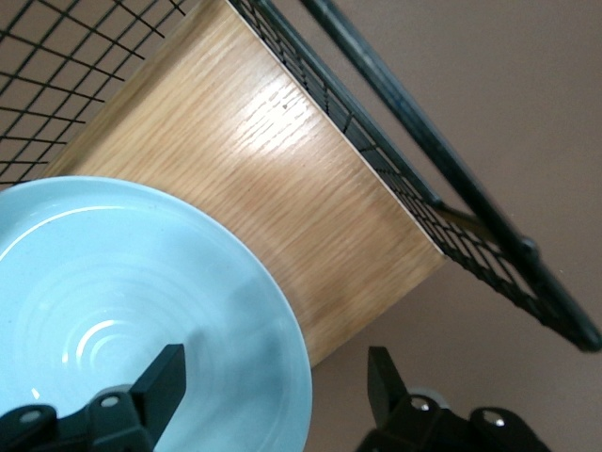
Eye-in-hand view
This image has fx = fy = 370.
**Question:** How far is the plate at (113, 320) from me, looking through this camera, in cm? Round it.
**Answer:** roughly 17 cm

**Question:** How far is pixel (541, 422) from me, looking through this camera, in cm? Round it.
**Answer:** roughly 34 cm

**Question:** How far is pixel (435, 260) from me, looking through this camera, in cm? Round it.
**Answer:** roughly 16 cm

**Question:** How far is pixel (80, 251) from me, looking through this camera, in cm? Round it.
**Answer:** roughly 17 cm

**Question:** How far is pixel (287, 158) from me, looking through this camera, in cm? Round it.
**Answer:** roughly 16 cm

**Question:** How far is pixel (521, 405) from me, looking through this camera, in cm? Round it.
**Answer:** roughly 34 cm

